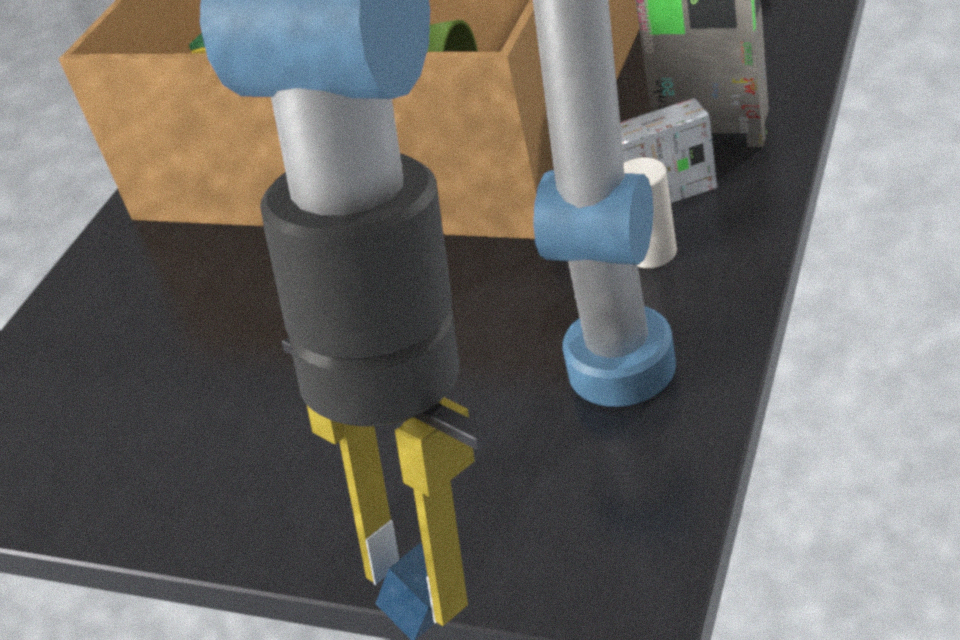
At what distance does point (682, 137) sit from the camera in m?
1.062

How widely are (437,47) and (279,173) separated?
18.1 cm

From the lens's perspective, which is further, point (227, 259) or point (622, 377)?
point (227, 259)

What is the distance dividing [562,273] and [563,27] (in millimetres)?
305

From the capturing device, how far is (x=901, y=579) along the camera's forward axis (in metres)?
1.771

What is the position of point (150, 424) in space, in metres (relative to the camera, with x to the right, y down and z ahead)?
(-0.249, 0.079, 1.023)

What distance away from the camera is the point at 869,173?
2.418 meters

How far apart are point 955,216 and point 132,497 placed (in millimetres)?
1712

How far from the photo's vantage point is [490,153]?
1.054m

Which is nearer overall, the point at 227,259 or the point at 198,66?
the point at 198,66

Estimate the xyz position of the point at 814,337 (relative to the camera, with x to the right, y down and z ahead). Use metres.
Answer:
(0.527, 0.028, 2.137)

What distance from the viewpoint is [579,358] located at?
93.1 cm

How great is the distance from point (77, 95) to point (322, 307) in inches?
28.22

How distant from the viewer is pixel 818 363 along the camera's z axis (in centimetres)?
209.3

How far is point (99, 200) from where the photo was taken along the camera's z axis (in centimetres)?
287.1

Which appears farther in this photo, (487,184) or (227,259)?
(227,259)

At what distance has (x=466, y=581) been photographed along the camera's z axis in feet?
2.790
